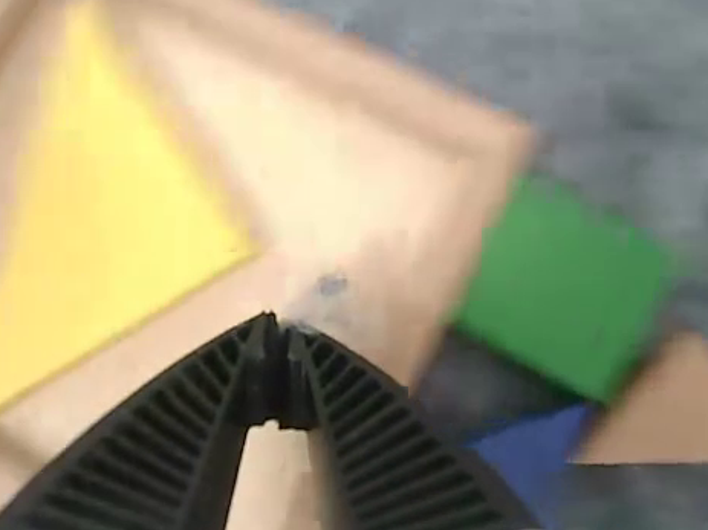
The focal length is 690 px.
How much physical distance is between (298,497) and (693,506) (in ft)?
0.265

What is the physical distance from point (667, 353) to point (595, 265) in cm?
2.2

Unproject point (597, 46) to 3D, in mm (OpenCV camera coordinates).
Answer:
(54, -49, 154)

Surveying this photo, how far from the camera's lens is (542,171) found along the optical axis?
151 millimetres

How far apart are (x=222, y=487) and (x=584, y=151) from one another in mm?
103

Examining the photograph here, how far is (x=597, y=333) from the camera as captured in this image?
0.474ft

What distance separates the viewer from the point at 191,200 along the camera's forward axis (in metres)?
0.155

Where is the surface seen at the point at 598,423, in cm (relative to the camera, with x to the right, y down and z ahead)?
(5.0, 3.2, 14.6)

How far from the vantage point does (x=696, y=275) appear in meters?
0.149

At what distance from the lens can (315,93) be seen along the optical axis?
155 millimetres

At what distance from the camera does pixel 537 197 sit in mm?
148

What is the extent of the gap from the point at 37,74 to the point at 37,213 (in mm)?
34

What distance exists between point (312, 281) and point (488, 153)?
4.7 centimetres

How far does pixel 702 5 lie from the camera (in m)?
0.156

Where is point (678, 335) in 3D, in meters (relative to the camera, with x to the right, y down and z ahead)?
(0.067, 0.014, 0.147)

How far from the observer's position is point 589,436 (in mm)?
147

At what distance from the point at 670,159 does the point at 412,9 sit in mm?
66

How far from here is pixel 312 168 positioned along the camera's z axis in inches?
6.08
